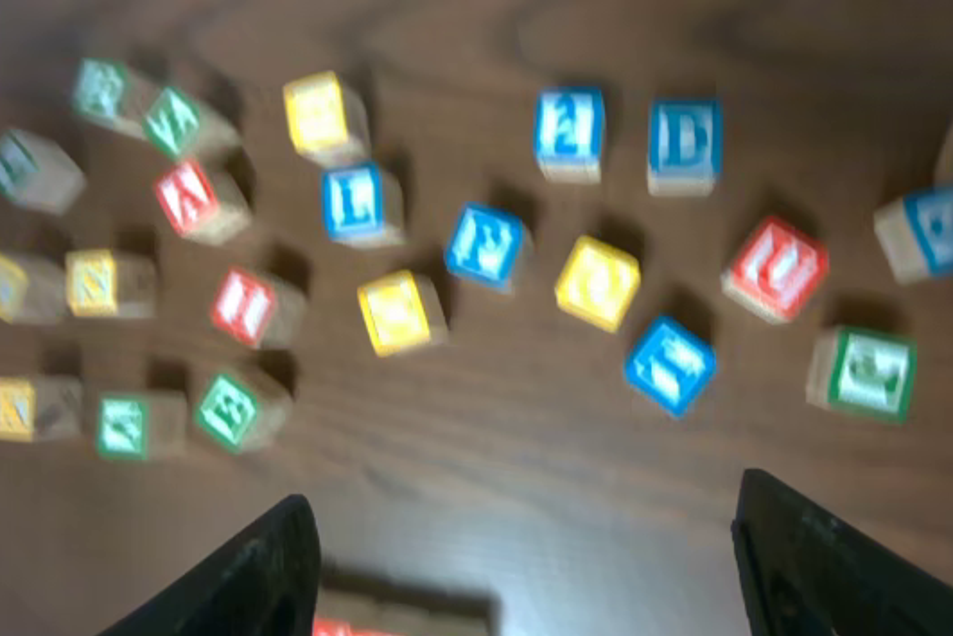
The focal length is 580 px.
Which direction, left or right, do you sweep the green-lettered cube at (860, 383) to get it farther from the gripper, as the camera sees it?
right
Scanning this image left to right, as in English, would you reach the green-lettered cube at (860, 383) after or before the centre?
after
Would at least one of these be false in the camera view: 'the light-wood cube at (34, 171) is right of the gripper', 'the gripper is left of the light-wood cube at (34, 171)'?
yes
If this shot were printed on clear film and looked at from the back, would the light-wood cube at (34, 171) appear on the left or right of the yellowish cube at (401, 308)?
right
